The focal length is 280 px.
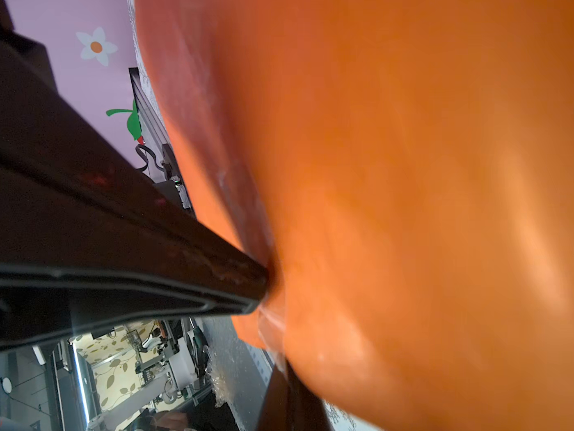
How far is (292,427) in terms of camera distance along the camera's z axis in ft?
0.209

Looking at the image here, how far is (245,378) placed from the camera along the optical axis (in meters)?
0.490

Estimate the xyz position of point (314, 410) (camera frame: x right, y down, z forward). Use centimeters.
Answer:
(0.7, 4.5, 6.9)

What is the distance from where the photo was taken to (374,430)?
198mm

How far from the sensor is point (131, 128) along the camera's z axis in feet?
2.152

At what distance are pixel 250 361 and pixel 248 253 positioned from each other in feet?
1.310

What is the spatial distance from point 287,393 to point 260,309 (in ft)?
0.082

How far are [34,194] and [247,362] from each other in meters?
0.451

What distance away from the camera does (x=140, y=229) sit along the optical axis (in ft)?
0.209

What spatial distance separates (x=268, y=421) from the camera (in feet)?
0.216

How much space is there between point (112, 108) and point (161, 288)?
68.2 centimetres

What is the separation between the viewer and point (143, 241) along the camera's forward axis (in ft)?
0.208

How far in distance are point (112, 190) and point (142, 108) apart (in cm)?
61.7

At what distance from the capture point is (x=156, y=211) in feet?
0.221

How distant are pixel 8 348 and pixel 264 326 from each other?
6.8 centimetres

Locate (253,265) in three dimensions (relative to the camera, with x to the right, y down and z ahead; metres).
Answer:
(-0.010, 0.013, 0.081)

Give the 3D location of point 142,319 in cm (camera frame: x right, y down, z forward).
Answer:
(-4.2, 2.8, 8.1)

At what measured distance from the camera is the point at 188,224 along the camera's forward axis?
71mm
